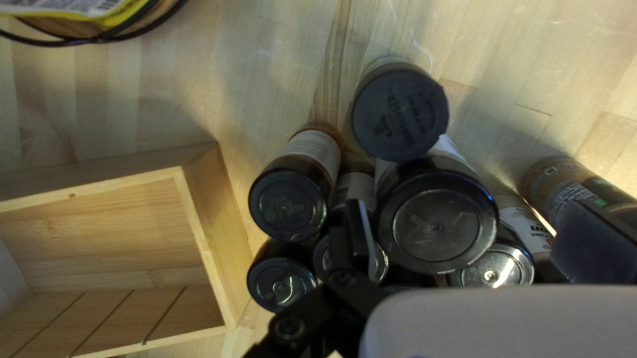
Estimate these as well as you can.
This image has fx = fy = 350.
Measured across, the dark grey lid at (399, 113) comes to 4 cm.
Along the camera's viewing axis, the white label at (526, 224) is 23 cm out.
